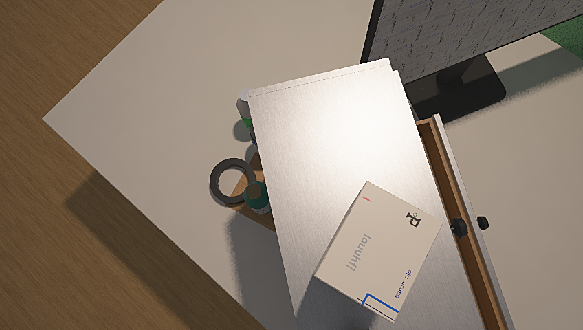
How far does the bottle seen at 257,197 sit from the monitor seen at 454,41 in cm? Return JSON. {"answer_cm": 46.1}
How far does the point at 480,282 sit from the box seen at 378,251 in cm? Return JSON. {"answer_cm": 52.9}
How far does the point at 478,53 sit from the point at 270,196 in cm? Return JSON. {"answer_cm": 58.8}
